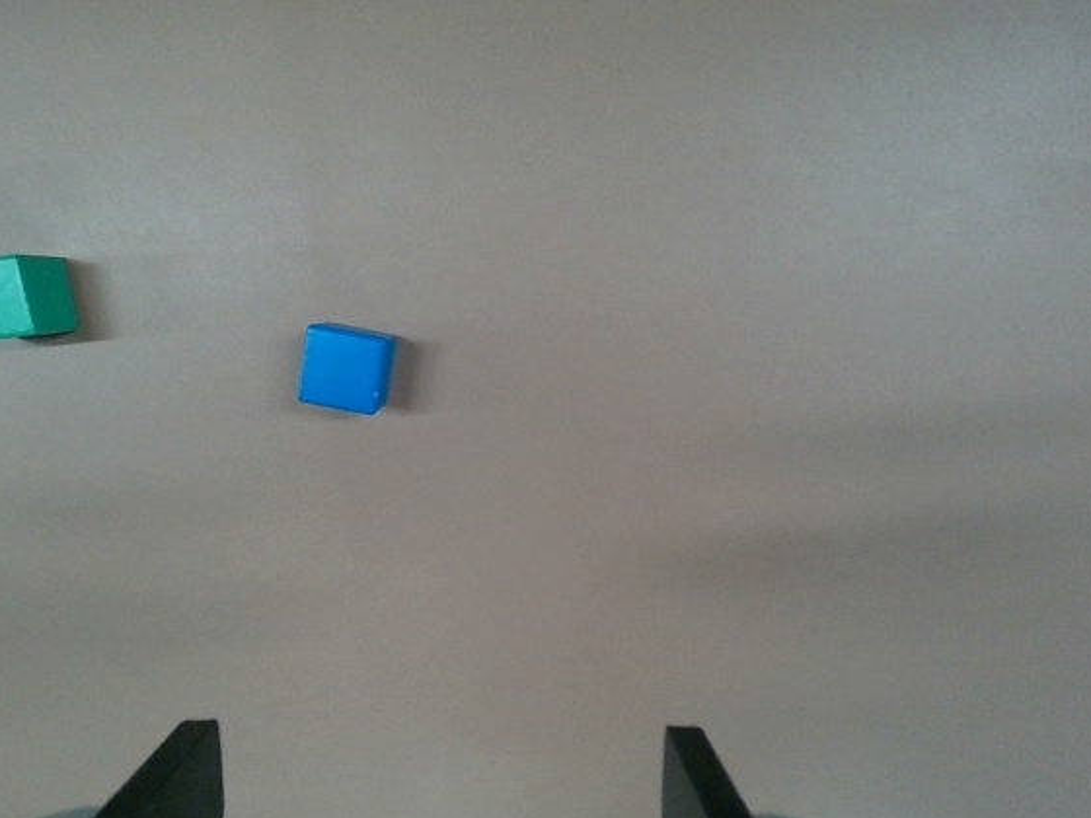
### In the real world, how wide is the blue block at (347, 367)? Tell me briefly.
Approximately 5.5 centimetres.

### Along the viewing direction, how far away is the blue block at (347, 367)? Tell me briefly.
47.0 centimetres.

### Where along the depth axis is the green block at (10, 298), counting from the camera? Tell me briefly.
Its depth is about 46.6 centimetres.

